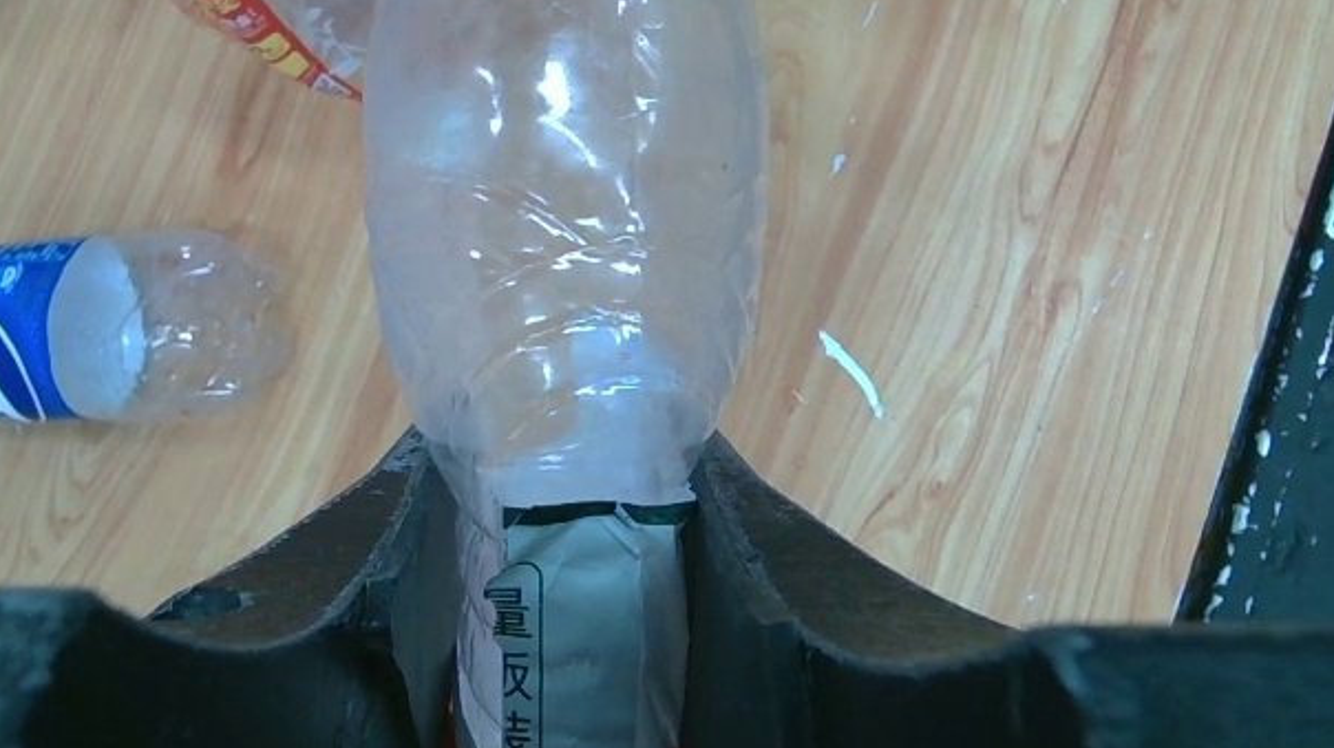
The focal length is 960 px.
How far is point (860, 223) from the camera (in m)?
0.319
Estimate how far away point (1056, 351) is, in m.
0.299
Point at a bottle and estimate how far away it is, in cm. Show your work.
Pixel: (89, 327)
Opposite edges: (6, 245), (19, 423)
Size in pixels = √((19 - 6)² + (423 - 245)²) = 178 px
Physical size ≈ 6.5 cm
Distance = focal length · physical size / size in pixels = 960 · 6.5 / 178 = 35.1 cm
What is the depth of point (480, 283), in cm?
10.1
